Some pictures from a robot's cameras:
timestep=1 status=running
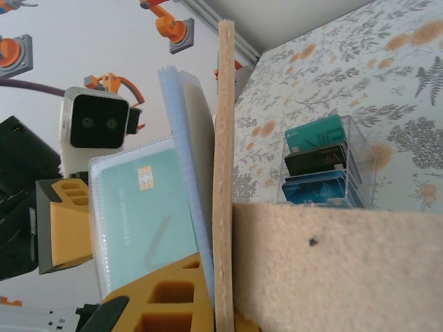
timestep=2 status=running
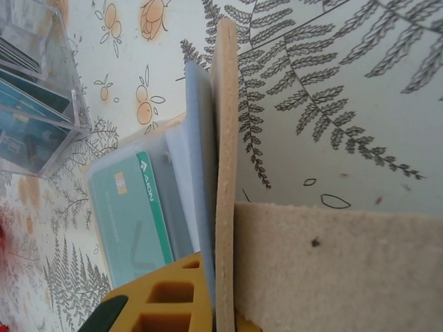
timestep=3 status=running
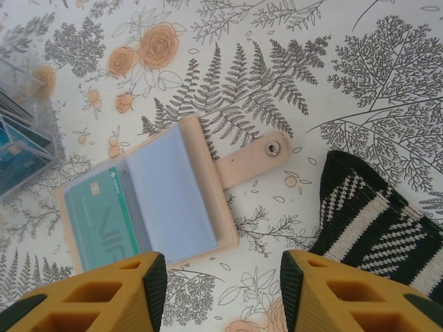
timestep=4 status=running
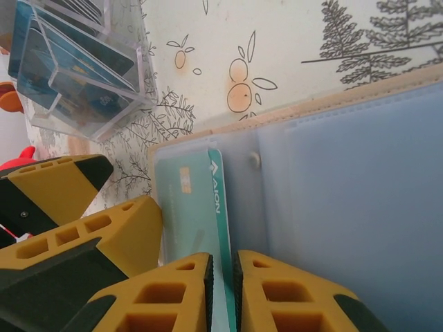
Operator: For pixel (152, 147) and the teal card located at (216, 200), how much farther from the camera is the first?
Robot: 2.2 in.
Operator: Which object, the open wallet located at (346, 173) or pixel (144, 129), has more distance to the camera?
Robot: Pixel (144, 129).
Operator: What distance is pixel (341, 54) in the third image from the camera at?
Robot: 7.0 in.
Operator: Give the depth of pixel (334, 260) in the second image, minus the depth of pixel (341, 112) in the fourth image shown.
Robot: -1.2 in.
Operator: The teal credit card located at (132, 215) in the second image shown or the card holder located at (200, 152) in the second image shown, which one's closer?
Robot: The card holder.
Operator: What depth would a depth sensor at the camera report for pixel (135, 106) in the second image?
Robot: 5.6 in.
